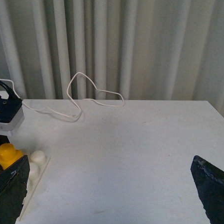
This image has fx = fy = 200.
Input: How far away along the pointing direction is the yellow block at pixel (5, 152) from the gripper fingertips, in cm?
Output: 15.5 centimeters.
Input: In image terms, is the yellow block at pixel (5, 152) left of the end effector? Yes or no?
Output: yes
